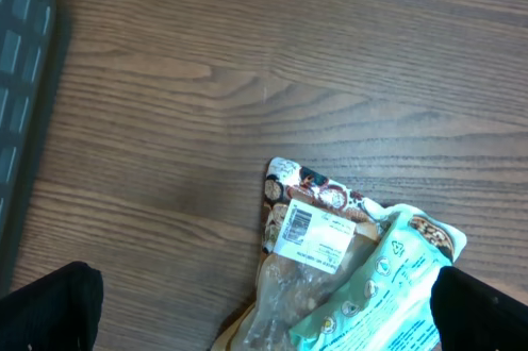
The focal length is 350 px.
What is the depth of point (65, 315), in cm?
8.3
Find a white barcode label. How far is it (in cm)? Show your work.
Pixel: (316, 233)
Edge pixels: (282, 225), (346, 249)
Span in pixels = √((346 − 282)² + (249 − 225)²) = 68 px
Real span ≈ 4.8 cm
Distance = focal length × real span / span in pixels = 350 × 4.8 / 68 = 24.7 cm
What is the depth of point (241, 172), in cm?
27.7
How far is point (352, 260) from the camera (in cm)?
24.0
